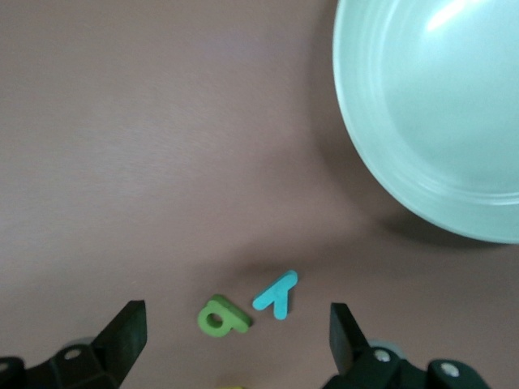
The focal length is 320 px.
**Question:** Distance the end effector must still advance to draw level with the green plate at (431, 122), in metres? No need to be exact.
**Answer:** 0.02 m.

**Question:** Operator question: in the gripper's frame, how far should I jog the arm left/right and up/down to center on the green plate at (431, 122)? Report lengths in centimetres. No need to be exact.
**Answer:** 11 cm to the right; 10 cm up.

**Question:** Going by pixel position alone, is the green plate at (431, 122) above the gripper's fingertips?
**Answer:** Yes.

